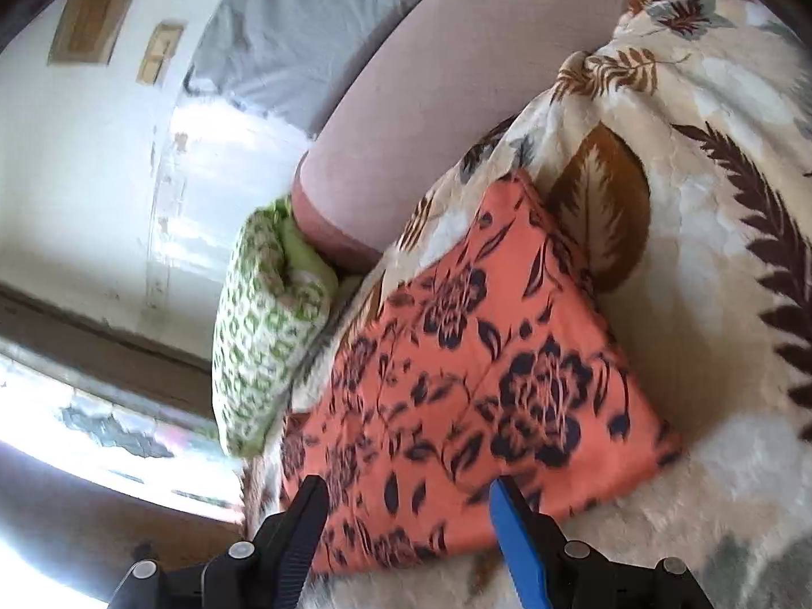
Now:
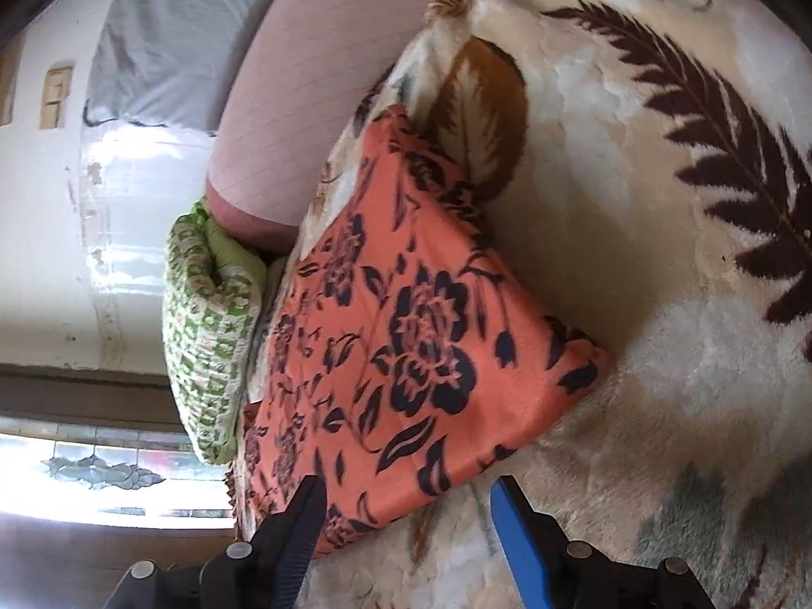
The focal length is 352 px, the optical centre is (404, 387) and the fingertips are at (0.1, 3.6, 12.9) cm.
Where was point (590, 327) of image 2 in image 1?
[673, 420]
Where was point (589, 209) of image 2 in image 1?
[687, 324]
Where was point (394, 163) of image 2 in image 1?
[536, 238]
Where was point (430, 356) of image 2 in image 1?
[543, 418]
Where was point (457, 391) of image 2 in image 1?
[562, 451]
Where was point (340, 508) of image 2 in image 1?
[408, 533]
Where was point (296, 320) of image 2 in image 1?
[378, 346]
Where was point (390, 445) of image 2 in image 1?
[485, 486]
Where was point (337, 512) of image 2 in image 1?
[404, 536]
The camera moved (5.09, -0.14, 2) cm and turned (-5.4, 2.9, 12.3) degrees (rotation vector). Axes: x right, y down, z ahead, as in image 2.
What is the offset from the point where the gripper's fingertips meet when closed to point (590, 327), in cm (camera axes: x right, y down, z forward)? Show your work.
In image 1: (673, 420)
Lens distortion: too large to triangulate
Estimated depth ≈ 11.2 cm
Right of the camera ≈ 6.6 cm
Down from the camera ≈ -2.2 cm
From the fingertips = (right, down, depth) - fingertips = (6.6, -2.2, 11.2) - (0.1, 3.6, 12.9) = (6.5, -5.8, -1.7) cm
Is that point where the fingertips would close? no
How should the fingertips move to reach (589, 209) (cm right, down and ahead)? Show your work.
In image 1: (687, 324)
Lens distortion: too large to triangulate
Estimated depth ≈ 11.1 cm
Right of the camera ≈ 7.3 cm
Down from the camera ≈ -7.0 cm
From the fingertips = (right, down, depth) - fingertips = (7.3, -7.0, 11.1) - (0.1, 3.6, 12.9) = (7.2, -10.6, -1.8) cm
Is that point where the fingertips would close? no
